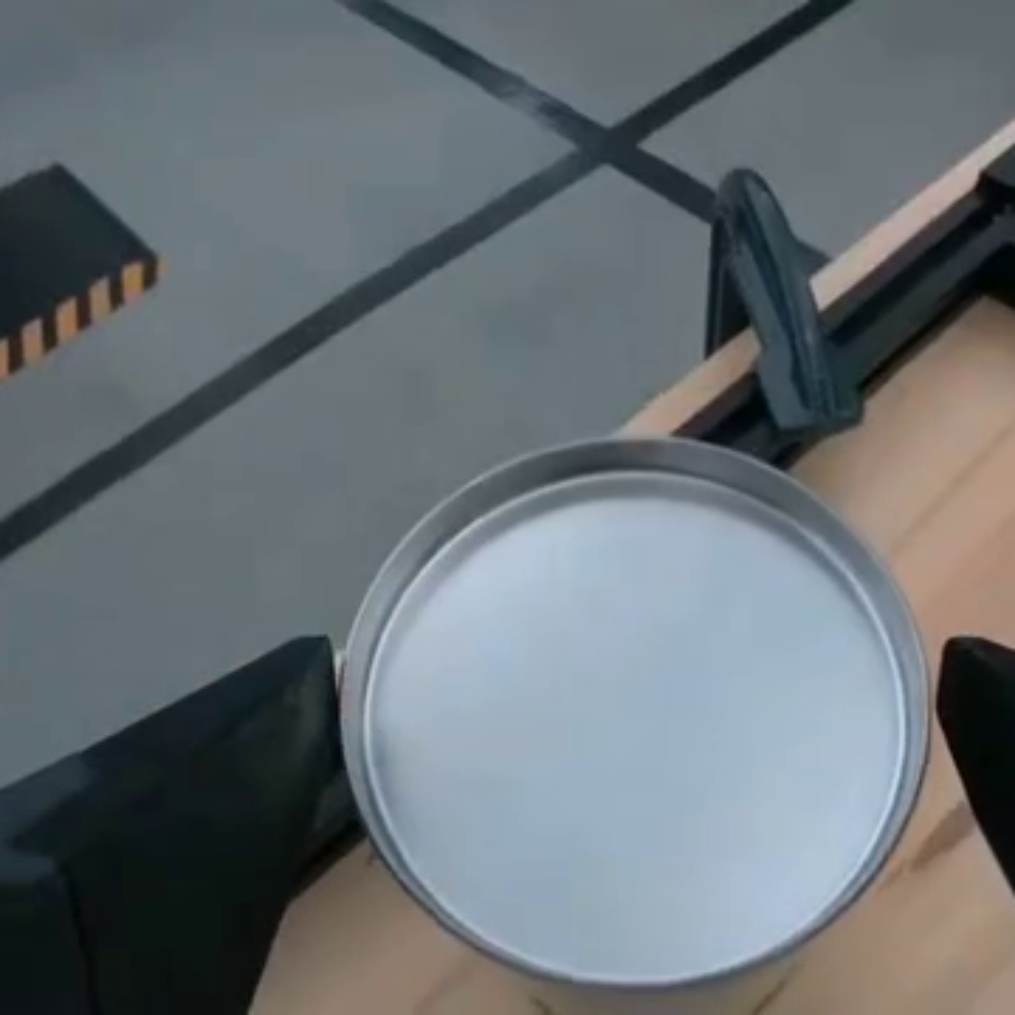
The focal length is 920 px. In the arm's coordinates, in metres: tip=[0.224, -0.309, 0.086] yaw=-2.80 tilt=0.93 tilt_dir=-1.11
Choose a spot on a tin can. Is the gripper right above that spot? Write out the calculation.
Tin can: at (630, 703)
Going straight down, the gripper lands at: (653, 672)
Error right in the image ≈ -0.003 m
Error up in the image ≈ -0.004 m
Image right, in the arm's axes = (cos(yaw), sin(yaw)) = (cos(-2.80), sin(-2.80)) = (-0.942, -0.335)
Image up, in the arm's axes = (-sin(yaw), cos(yaw)) = (0.335, -0.942)
Move = error right × image right + error up × image up = -0.003 × (-0.942, -0.335) + (-0.004) × (0.335, -0.942) = (0.001, 0.005) m
New position = tip + move = (0.224, -0.309) + (0.001, 0.005) = (0.225, -0.304) m
Length of the move = √(0.001² + 0.005²) = 0.005 m
Lined up (within 0.02 m)? 0.005 < 0.02, so yes
